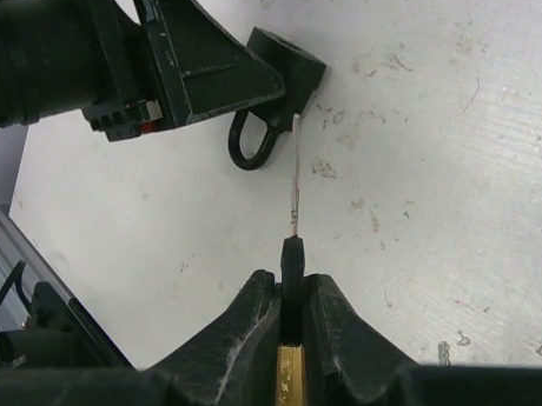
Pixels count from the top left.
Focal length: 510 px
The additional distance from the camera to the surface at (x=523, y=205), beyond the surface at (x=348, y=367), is 0.15 meters.
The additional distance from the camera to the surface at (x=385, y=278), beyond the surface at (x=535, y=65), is 0.05 meters.
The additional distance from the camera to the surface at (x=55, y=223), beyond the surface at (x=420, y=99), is 0.31 meters.
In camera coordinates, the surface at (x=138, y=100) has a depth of 0.26 meters.
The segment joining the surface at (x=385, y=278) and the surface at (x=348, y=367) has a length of 0.21 meters.
